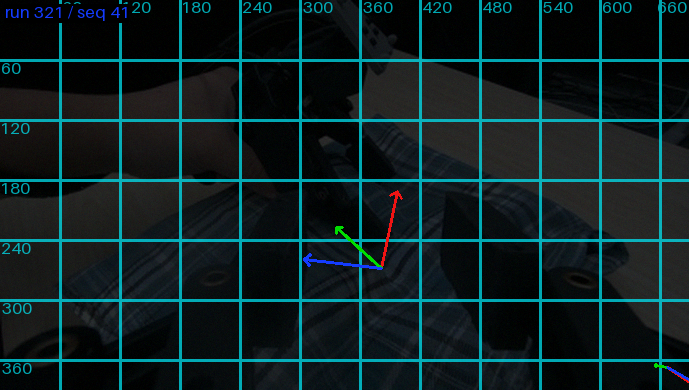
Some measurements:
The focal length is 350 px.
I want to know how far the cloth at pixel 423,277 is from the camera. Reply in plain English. 0.23 m, roughly.
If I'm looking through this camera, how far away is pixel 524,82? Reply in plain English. Maybe 1.72 m.
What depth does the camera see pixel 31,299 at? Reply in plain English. About 0.24 m from the camera.
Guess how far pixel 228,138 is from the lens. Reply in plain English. That's 0.22 m.
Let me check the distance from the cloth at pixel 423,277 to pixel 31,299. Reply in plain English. The distance is about 0.27 m.
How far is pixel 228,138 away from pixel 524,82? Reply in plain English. Estimated: 1.85 m.
